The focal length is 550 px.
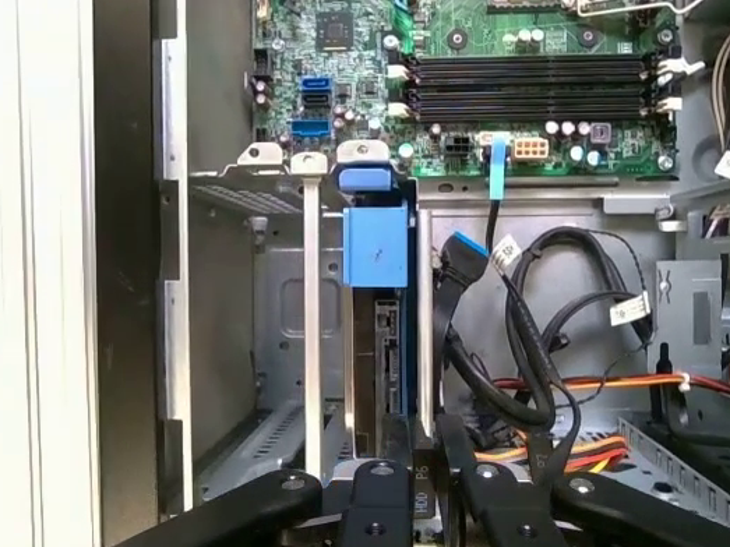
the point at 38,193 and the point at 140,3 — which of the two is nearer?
the point at 140,3

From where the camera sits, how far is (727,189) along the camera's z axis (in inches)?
10.18

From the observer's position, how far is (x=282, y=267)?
34.2 cm

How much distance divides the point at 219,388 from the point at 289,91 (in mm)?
177

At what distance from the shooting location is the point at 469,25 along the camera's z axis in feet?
1.050

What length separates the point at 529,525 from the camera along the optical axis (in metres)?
0.089

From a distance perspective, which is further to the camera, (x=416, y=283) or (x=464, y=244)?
(x=464, y=244)

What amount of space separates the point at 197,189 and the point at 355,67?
156 mm

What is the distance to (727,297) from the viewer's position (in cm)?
31.6

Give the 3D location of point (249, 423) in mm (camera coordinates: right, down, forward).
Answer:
(-63, 82, 302)

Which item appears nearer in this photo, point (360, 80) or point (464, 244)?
point (464, 244)

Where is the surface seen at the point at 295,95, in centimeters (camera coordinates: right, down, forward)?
(-4.1, -10.5, 32.9)

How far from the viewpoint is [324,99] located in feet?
1.051

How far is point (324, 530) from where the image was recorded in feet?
0.345

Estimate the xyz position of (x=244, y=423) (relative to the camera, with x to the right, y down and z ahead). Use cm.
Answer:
(-6.5, 8.1, 29.8)

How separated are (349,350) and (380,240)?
39 millimetres

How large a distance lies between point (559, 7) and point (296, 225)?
0.199m

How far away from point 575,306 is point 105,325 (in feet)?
0.772

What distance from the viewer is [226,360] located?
0.278 m

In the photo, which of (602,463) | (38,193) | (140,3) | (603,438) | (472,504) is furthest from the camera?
(38,193)

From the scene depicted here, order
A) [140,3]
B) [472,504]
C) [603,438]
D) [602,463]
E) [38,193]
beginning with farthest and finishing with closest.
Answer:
[38,193]
[603,438]
[602,463]
[140,3]
[472,504]

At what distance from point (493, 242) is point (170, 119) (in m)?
0.209

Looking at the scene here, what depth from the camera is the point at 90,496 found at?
355mm
